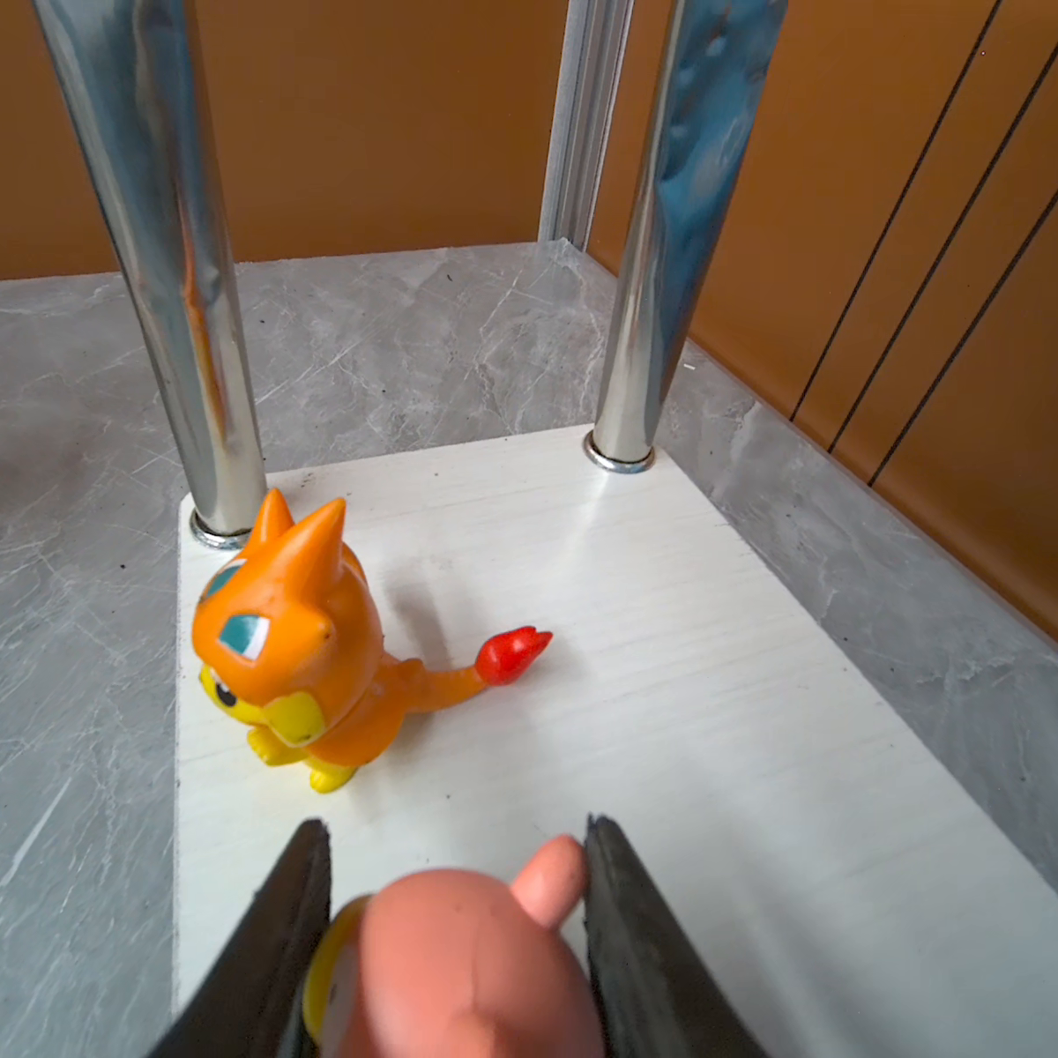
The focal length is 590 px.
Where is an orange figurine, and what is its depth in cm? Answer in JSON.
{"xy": [298, 670], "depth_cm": 11.4}
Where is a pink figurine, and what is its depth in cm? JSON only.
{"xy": [445, 972], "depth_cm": 6.7}
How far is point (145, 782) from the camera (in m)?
0.213
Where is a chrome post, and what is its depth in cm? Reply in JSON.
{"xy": [721, 38], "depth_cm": 17.1}
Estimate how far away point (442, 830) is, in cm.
14.4
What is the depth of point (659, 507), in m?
0.235
